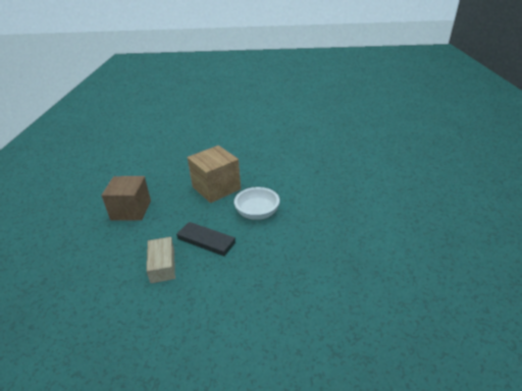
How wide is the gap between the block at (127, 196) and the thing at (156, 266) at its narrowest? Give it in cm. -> 7.2
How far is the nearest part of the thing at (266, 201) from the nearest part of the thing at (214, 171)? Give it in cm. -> 2.5
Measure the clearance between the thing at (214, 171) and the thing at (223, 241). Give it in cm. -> 5.8
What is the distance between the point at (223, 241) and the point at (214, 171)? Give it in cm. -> 11.4
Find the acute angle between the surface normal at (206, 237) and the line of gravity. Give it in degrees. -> 1
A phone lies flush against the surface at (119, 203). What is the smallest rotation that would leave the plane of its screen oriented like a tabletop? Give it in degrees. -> 90
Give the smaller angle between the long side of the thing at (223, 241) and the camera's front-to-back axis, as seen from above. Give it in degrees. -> 61
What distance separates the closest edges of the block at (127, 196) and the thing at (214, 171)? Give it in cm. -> 6.9
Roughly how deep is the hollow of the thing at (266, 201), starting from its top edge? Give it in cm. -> 1.3
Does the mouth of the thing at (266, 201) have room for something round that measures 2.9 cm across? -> yes
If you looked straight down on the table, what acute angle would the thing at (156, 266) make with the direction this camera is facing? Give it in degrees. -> 11
